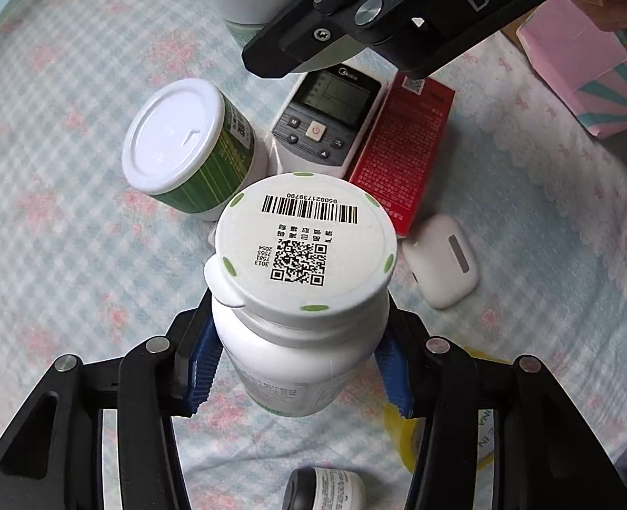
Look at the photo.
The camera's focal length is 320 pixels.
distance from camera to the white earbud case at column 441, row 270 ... 8 inches
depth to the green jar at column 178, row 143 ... 6 inches
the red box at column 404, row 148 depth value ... 7 inches
